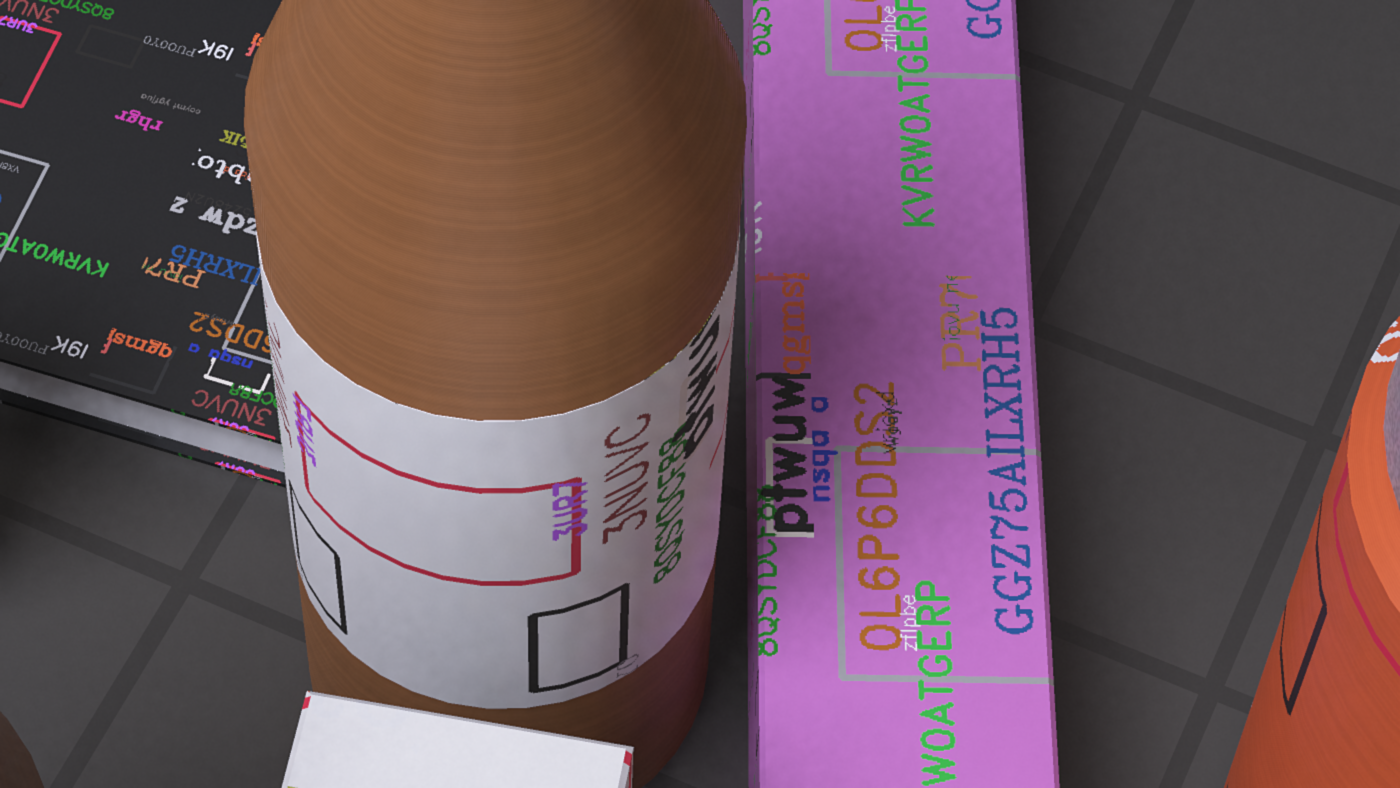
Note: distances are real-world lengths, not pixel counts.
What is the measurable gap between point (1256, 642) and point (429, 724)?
0.163 metres

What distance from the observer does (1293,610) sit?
19.24 inches

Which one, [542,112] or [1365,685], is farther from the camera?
[1365,685]

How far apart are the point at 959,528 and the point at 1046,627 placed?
20 millimetres

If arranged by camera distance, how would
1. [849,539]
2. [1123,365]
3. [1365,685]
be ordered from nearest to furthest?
[1365,685] → [849,539] → [1123,365]

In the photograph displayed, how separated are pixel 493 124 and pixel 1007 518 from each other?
0.489ft

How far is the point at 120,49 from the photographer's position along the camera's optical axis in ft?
1.987

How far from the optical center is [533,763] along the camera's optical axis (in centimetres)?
45.4

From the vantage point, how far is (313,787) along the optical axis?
0.452m

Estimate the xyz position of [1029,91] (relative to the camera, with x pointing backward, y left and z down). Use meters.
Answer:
(-0.624, -0.055, -0.050)

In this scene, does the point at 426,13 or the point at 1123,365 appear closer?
the point at 426,13

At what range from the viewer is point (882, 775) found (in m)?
0.518

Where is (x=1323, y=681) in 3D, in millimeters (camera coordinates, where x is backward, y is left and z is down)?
(-474, -79, 36)

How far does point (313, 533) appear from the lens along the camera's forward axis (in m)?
0.501

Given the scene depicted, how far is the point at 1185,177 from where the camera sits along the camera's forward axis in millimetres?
616

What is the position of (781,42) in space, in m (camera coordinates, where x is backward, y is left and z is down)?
(-0.584, -0.013, -0.055)

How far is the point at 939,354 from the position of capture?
55.5cm

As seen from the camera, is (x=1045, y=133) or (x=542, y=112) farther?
(x=1045, y=133)

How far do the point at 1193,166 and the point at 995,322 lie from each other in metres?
0.075

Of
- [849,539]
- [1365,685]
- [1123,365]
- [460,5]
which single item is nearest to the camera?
[460,5]

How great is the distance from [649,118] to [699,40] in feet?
0.045

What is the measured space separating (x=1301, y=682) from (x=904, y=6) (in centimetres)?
15.0

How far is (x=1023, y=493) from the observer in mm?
542
